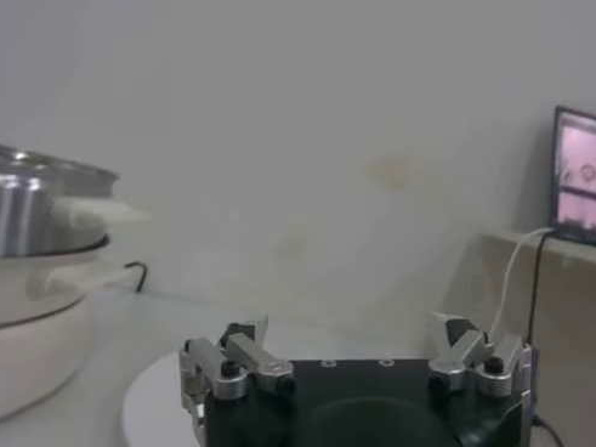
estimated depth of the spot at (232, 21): 28.0 in
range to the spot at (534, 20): 27.8 in
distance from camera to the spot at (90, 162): 29.1 in
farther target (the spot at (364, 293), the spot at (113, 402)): the spot at (364, 293)
